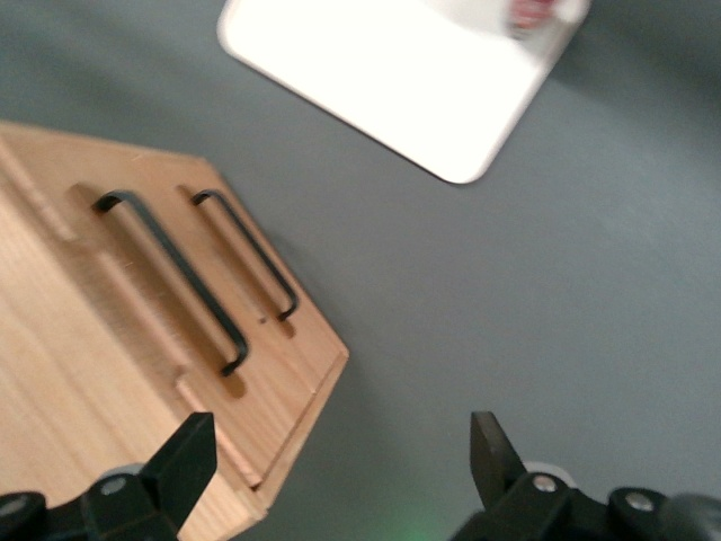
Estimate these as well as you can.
Q1. Looking at this photo, what's the depth of point (365, 149)? (in cm) Digits only.
A1. 56.4

Q2. Check which of point (198, 521) and point (329, 17) is farther from the camera.
A2. point (329, 17)

Q3. the depth at point (685, 124)? (in cm) Digits only.
A3. 50.8

